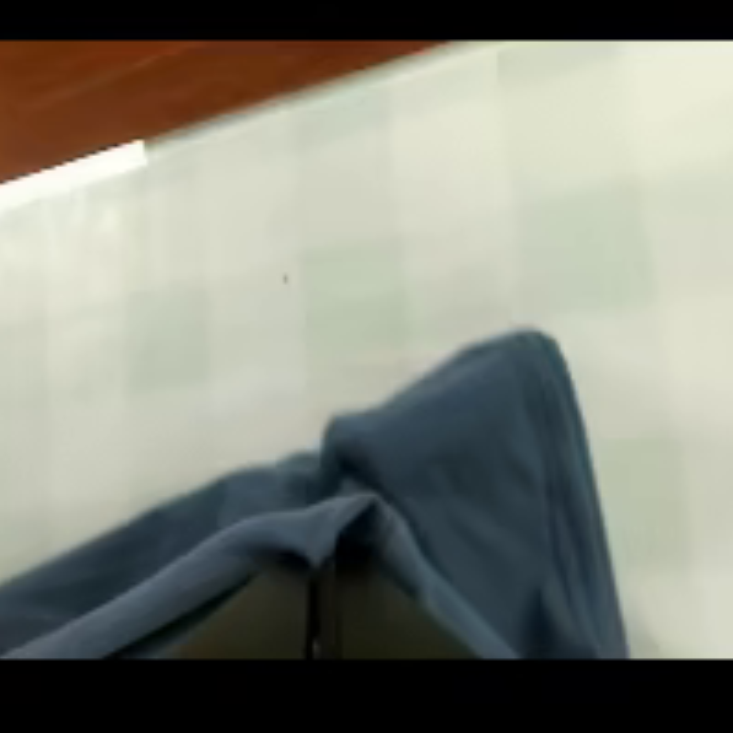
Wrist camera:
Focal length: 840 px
What's the depth of the spot at (x=138, y=241) in this frame? (in cm)
33.5 centimetres
So is the spot at (x=403, y=116) further from the camera than 12 centimetres, would you say? Answer yes or no.
yes
please estimate depth for the spot at (x=186, y=473)
(in cm)
30.6 centimetres
Tell me which of the spot at (x=395, y=278) and the spot at (x=605, y=528) sits nearer to the lens.
the spot at (x=605, y=528)
What distance is there between the spot at (x=138, y=241) and the spot at (x=524, y=82)? (in cm)
15.7 centimetres
What's the z-distance of the spot at (x=524, y=82) from the camera? (in cm)
29.0 centimetres
Determine the distance from the spot at (x=572, y=502) to the spot at (x=403, y=116). (in cm)
14.7 centimetres
